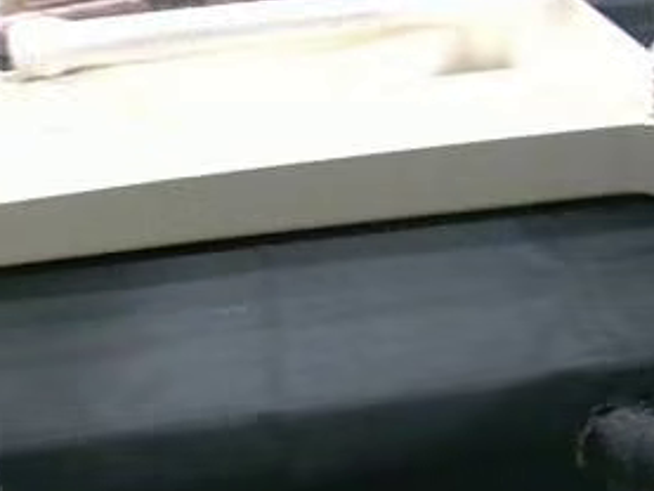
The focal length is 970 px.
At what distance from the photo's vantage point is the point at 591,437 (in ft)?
0.374

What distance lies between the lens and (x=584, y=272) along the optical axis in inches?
16.07

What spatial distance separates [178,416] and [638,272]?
19.3 cm

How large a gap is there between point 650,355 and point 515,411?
52mm

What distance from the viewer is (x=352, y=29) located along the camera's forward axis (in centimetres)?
71.6

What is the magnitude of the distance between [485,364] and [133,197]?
0.212 metres

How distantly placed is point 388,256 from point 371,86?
25.3 centimetres

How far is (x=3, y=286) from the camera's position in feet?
1.586

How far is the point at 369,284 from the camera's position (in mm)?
426

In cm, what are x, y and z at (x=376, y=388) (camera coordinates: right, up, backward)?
(1.8, -5.1, -34.4)

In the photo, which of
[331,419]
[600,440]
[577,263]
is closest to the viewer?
[600,440]

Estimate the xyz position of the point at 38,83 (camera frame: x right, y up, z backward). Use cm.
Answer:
(-22.7, 12.7, -76.8)

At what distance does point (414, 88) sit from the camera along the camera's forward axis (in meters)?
0.681

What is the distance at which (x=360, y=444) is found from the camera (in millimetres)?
328

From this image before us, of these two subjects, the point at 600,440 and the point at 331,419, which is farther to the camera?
the point at 331,419

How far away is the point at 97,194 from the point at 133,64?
0.299 metres

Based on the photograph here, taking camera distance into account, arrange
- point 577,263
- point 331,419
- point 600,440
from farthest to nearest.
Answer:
point 577,263 > point 331,419 > point 600,440

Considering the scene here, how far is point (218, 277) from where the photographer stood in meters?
0.453

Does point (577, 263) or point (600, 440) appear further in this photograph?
point (577, 263)

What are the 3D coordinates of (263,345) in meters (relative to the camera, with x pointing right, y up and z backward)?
(-0.025, -0.041, -0.386)

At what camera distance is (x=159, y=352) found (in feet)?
1.291

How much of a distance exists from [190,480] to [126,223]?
188 millimetres
